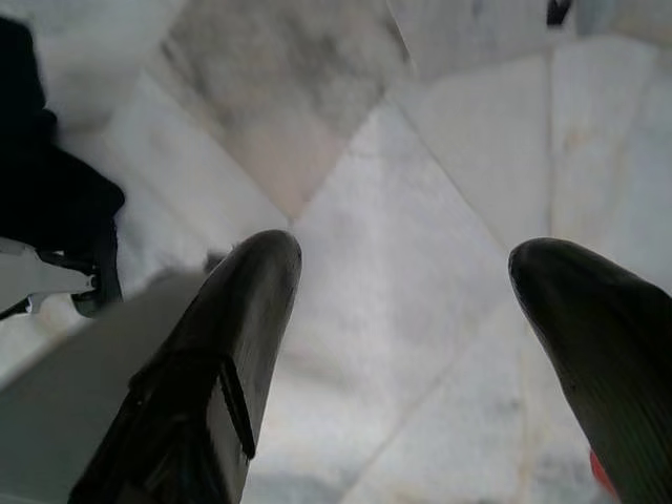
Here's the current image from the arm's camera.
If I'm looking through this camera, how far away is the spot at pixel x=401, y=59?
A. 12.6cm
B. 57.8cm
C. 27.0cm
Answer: B
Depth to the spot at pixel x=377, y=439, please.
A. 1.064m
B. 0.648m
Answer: B
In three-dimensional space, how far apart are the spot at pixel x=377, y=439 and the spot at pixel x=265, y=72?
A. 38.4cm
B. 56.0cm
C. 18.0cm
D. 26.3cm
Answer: B
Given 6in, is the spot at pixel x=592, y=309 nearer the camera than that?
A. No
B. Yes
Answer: B
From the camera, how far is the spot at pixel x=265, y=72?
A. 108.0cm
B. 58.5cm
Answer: B
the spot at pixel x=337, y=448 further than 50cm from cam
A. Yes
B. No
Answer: A
